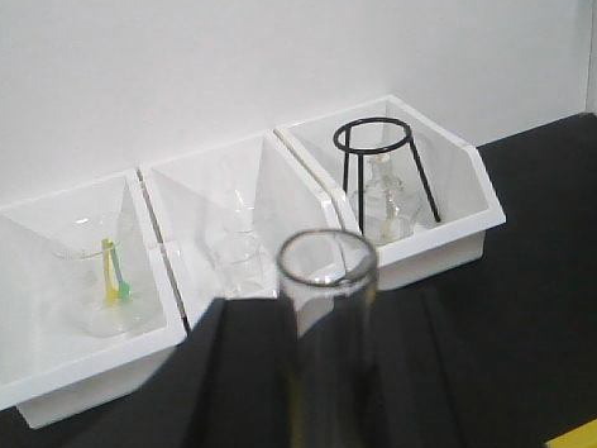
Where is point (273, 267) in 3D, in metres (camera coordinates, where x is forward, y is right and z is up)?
(0.675, -0.026, -0.047)

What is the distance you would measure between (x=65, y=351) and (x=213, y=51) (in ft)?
1.106

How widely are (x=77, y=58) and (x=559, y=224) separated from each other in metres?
0.531

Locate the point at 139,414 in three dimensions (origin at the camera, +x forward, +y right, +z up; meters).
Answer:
(0.081, -0.020, -0.024)

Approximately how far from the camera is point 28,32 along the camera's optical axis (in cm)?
59.5

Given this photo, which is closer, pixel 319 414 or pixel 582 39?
pixel 319 414

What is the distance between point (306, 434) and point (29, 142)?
2.034 ft

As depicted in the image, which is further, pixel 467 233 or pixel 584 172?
pixel 584 172

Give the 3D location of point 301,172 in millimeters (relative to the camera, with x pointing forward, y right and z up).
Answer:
(627, 3, 52)

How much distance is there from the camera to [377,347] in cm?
9.4

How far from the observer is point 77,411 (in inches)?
21.91

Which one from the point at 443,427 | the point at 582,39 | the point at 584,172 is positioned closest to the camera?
the point at 443,427

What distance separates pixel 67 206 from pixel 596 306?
1.753 ft

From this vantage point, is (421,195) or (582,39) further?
(582,39)

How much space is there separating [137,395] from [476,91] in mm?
790

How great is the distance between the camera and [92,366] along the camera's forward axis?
0.515 m

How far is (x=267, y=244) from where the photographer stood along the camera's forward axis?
27.95 inches

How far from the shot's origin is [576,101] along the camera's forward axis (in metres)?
0.874

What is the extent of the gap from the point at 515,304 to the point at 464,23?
36.5 centimetres

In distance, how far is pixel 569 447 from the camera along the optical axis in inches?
16.37

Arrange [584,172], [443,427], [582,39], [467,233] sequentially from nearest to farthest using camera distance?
[443,427] → [467,233] → [584,172] → [582,39]

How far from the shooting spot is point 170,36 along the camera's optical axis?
641 millimetres

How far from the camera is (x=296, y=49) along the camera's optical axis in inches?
27.36
